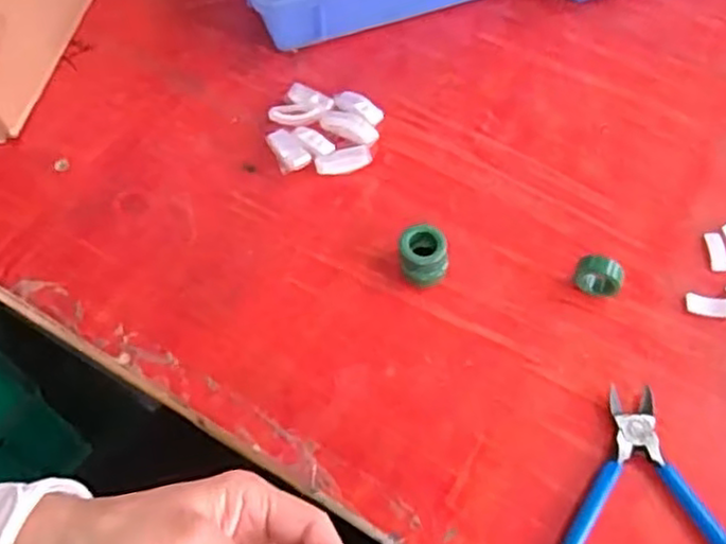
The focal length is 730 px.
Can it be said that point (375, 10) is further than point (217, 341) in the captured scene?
Yes

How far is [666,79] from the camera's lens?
56.7 cm

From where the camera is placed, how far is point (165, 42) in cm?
59.3

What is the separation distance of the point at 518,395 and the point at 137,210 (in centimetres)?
28.6

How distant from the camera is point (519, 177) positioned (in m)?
0.52

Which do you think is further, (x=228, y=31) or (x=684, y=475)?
(x=228, y=31)

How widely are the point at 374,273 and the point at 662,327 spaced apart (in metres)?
0.19

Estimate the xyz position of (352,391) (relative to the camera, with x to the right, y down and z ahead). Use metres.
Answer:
(-0.006, 0.073, 0.445)

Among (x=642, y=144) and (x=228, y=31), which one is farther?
(x=228, y=31)

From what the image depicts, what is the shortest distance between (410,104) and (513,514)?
0.31m

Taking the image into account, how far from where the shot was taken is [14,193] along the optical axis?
525 millimetres

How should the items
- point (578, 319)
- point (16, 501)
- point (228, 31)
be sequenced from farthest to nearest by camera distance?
point (228, 31)
point (578, 319)
point (16, 501)

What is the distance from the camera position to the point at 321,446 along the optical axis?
0.43 m

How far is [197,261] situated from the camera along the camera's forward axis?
49.3 centimetres

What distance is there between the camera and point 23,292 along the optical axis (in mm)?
490

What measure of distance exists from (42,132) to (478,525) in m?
0.41

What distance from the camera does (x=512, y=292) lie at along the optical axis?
47.6 cm

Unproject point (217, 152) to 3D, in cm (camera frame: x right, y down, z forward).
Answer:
(-10.4, -8.7, 53.5)

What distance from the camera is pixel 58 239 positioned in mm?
502

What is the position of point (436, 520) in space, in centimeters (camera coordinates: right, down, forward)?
(4.1, 13.7, 40.4)

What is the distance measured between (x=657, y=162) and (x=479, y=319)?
0.19 m

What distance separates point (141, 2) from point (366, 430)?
41.5 centimetres

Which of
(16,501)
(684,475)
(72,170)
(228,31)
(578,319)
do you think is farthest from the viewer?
(228,31)
